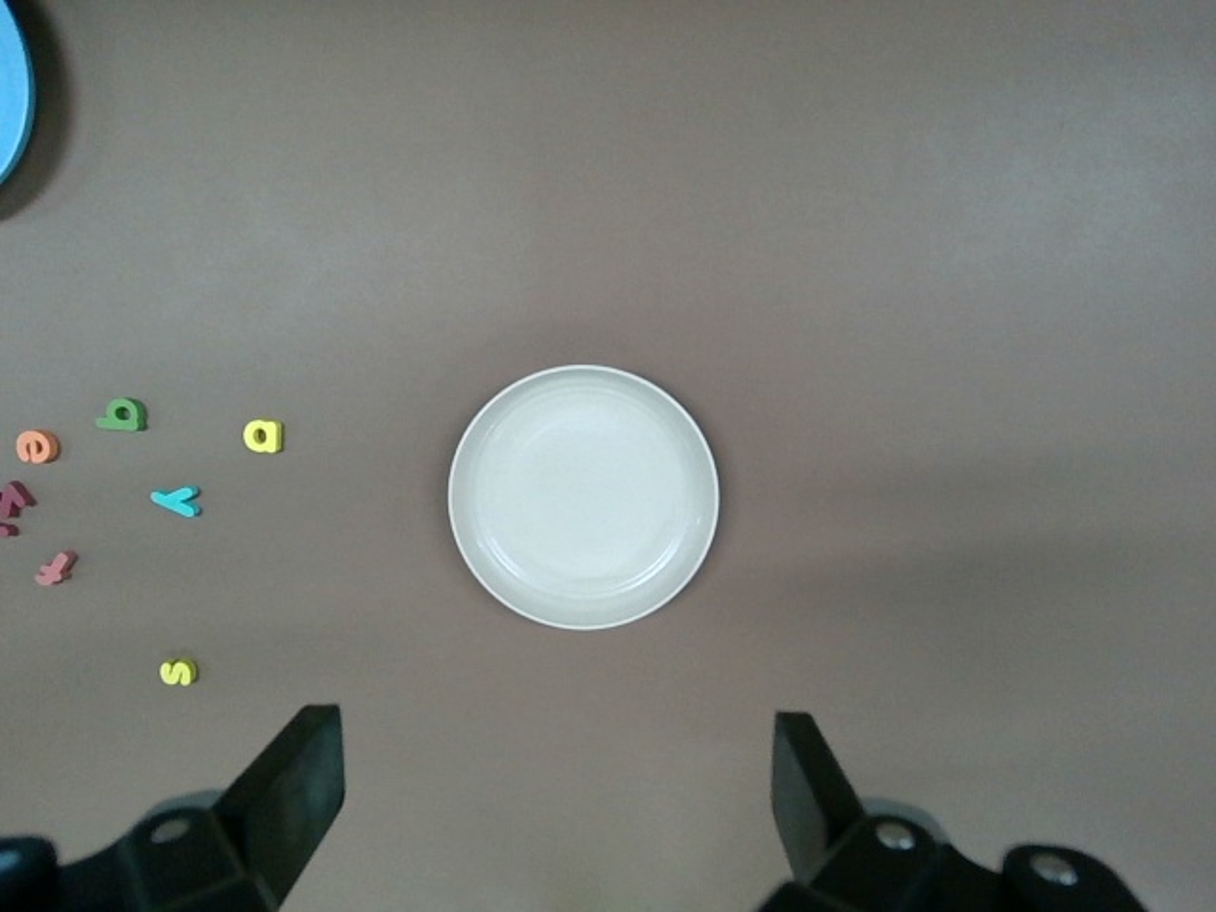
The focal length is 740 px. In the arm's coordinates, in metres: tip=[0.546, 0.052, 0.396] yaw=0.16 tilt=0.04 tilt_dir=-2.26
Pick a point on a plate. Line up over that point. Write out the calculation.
Plate: at (584, 475)
Where the gripper would land: (608, 464)
Gap right in the image ≈ -0.018 m
Gap up in the image ≈ -0.008 m
Image right, in the arm's axes = (cos(yaw), sin(yaw)) = (cos(0.16), sin(0.16)) = (0.987, 0.159)
Image up, in the arm's axes = (-sin(yaw), cos(yaw)) = (-0.159, 0.987)
Move = gap right * image right + gap up * image up = -0.018 * (0.987, 0.159) + (-0.008) * (-0.159, 0.987) = (-0.016, -0.011) m
Target = tip + move = (0.546, 0.052) + (-0.016, -0.011) = (0.530, 0.041) m
Distance to move = sqrt((-0.016)^2 + (-0.011)^2) = 0.019 m
Lined up to begin with (within 0.02 m)? 0.019 < 0.02, so yes
